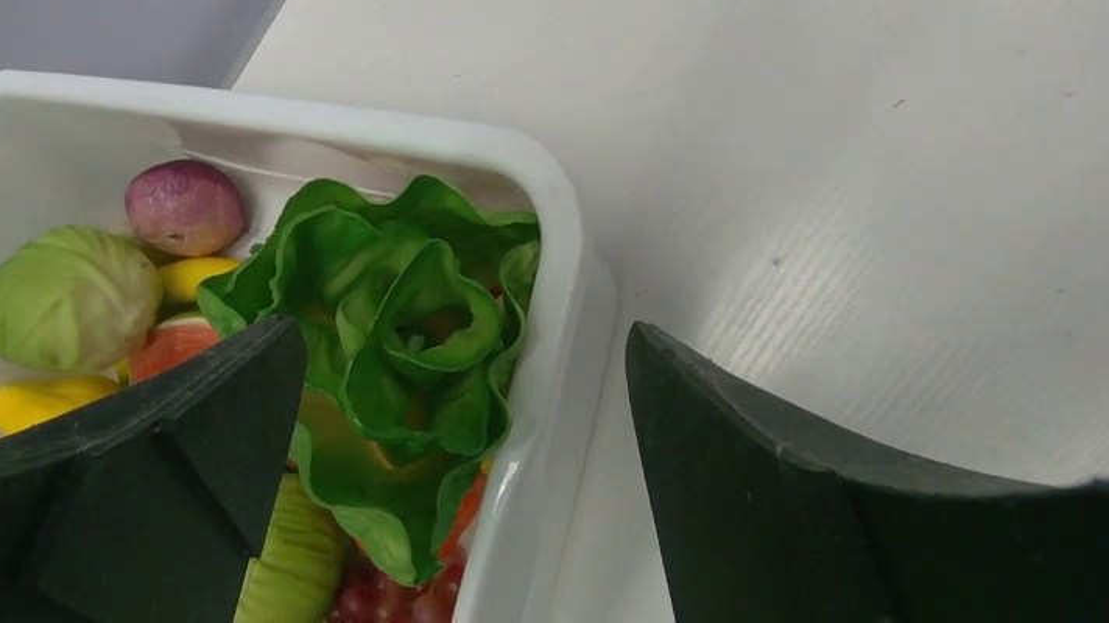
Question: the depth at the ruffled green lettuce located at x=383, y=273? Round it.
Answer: 22 centimetres.

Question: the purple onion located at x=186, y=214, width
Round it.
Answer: 7 centimetres.

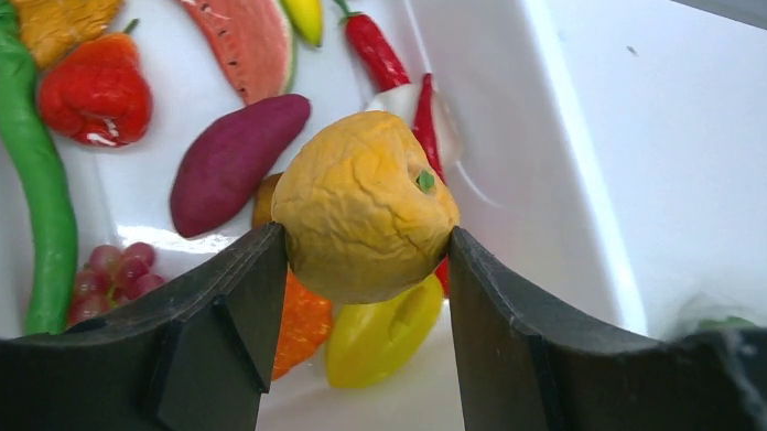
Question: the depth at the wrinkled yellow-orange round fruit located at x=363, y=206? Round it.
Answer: 13 centimetres.

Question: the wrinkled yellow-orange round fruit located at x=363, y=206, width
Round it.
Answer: 5 centimetres.

